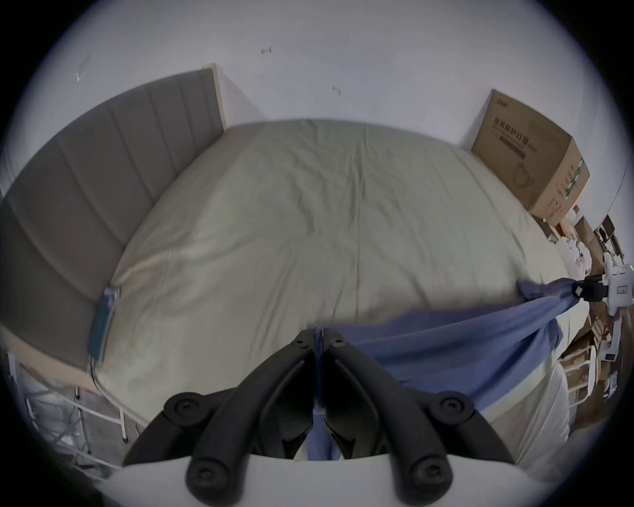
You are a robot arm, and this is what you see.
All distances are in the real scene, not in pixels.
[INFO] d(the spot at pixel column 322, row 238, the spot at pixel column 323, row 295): 104 mm
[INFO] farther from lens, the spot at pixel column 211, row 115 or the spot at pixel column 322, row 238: the spot at pixel column 211, row 115
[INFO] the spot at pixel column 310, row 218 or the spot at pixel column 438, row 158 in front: the spot at pixel column 310, row 218
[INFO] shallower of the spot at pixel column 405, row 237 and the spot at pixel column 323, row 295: the spot at pixel column 323, row 295
